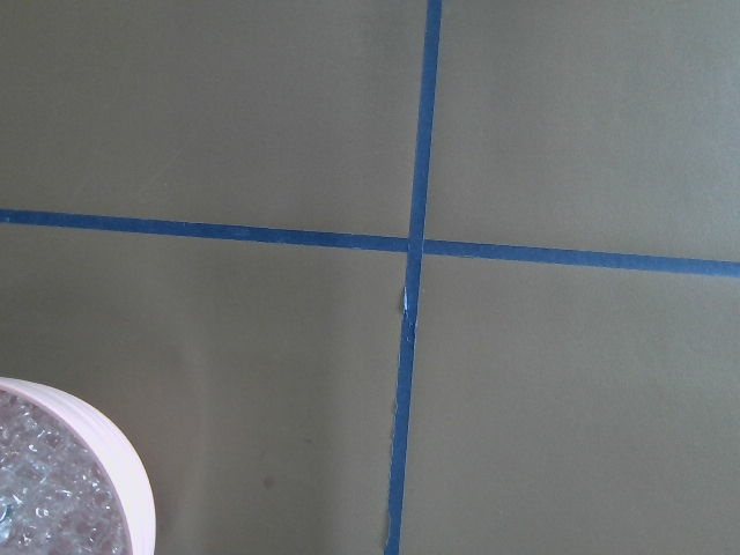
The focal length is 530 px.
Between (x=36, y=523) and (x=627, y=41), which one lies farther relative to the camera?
(x=627, y=41)

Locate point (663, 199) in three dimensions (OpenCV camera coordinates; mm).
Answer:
(199, -52, 364)

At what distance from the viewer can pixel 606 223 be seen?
1.196 ft

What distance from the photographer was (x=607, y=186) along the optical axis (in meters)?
0.365

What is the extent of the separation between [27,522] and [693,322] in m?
0.443

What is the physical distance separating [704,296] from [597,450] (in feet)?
0.417

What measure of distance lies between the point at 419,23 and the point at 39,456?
1.227 feet

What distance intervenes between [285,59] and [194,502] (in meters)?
0.314

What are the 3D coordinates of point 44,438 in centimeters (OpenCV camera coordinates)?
(-20.1, 10.0, 32.7)

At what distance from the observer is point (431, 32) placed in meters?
0.372

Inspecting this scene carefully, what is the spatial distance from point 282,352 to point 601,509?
0.789ft

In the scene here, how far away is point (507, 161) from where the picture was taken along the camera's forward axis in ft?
1.207

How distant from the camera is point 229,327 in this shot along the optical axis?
37.1cm

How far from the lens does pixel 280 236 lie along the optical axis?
37.2 centimetres

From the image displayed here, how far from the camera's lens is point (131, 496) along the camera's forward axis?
0.925 feet

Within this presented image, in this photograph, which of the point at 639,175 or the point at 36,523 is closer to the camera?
the point at 36,523

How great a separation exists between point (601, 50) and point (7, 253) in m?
0.440

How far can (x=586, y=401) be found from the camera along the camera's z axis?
36.2cm

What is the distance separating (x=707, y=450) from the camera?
0.358m

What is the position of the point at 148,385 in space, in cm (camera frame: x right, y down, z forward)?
(-15.5, 7.6, 37.1)
